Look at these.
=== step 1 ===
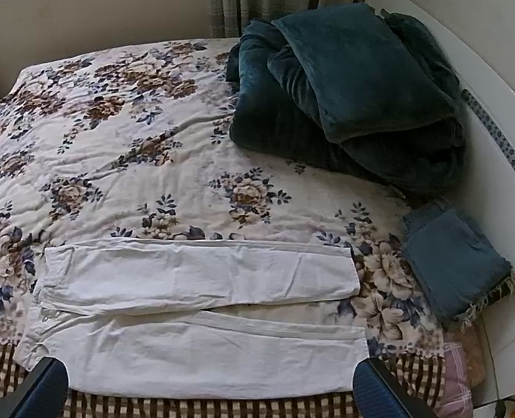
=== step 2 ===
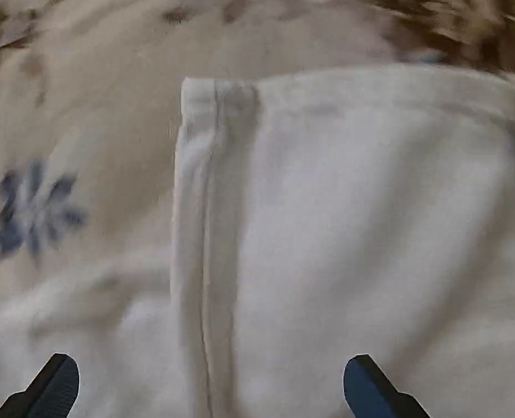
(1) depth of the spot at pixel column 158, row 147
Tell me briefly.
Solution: Approximately 0.206 m.
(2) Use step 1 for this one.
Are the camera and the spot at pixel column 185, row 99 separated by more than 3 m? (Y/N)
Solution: N.
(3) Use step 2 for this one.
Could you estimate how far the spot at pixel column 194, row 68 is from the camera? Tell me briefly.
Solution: It's 0.208 m away.
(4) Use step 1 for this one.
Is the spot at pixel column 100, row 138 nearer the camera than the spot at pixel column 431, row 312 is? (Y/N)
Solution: N.
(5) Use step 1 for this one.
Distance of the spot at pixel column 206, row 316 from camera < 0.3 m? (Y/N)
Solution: N.
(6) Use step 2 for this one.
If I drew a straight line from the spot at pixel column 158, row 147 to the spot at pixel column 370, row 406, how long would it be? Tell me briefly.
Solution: That's roughly 0.181 m.
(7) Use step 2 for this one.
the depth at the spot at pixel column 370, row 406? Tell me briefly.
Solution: I'd say 0.088 m.
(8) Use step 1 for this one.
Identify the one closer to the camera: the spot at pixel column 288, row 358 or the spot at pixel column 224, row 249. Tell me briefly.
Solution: The spot at pixel column 288, row 358 is nearer the lens.
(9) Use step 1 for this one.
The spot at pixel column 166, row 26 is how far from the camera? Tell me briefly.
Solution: It's 2.049 m away.
